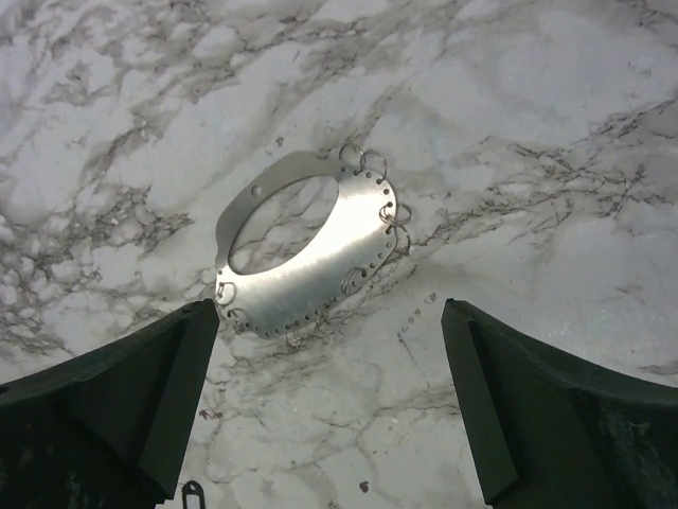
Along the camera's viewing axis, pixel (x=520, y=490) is 8.7 cm out.
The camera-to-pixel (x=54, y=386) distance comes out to 7.6 cm.
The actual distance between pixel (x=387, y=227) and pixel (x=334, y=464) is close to 19.1 cm.
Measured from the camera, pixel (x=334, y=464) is 32.7 cm away.
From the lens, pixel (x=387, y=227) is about 30.1 cm away.
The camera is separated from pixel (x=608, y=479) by 6.0 cm.
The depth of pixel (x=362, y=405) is 31.6 cm.
